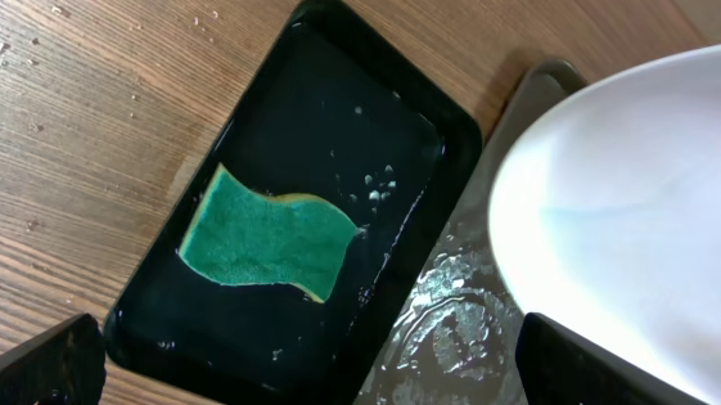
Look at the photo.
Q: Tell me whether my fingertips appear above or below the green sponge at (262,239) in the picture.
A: Below.
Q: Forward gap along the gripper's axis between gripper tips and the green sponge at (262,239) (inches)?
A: 7.6 in.
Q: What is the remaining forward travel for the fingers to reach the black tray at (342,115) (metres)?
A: 0.250 m.
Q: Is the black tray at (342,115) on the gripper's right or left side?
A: Right.
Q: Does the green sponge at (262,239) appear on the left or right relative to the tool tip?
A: Left.
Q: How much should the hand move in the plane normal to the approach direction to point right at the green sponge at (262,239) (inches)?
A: 1.4 in left / 3.9 in down.
